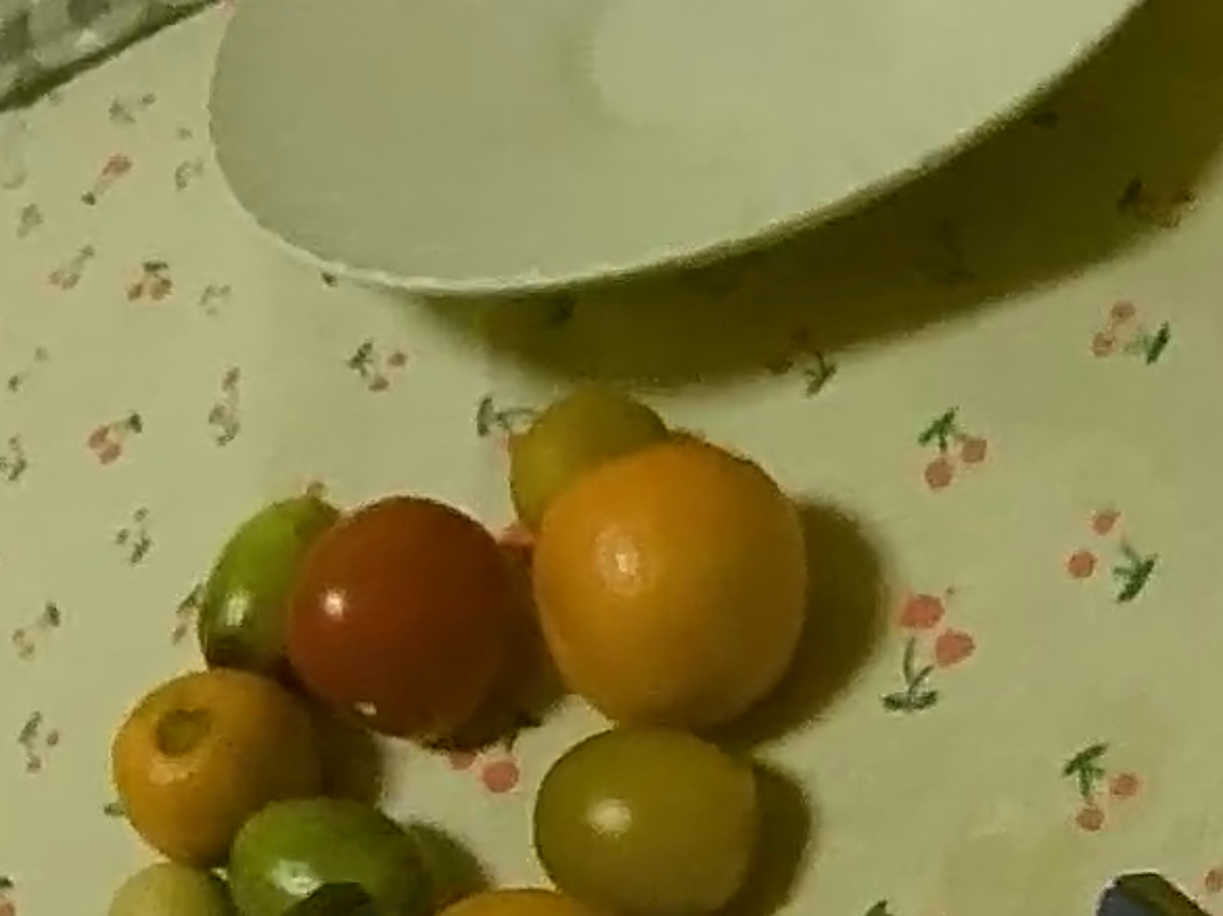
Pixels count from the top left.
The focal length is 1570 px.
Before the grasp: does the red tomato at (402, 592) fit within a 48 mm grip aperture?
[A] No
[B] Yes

[B] Yes

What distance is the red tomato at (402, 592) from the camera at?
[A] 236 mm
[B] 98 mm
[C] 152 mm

[A] 236 mm

